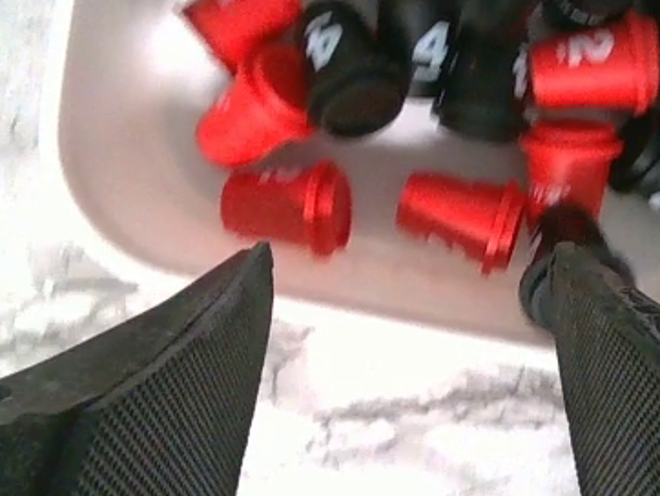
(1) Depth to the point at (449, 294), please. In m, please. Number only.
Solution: 0.253
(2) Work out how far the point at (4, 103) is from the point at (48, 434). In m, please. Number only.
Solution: 0.262
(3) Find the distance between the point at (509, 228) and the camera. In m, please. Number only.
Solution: 0.245
